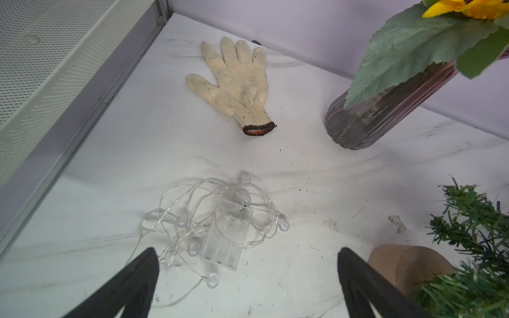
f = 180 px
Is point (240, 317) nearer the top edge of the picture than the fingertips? nope
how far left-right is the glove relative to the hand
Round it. left: 2 cm
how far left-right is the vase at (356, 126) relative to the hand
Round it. right: 18 cm
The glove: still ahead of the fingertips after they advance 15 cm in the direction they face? yep
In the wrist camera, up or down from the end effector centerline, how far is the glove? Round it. up: 3 cm
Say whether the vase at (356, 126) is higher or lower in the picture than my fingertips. higher
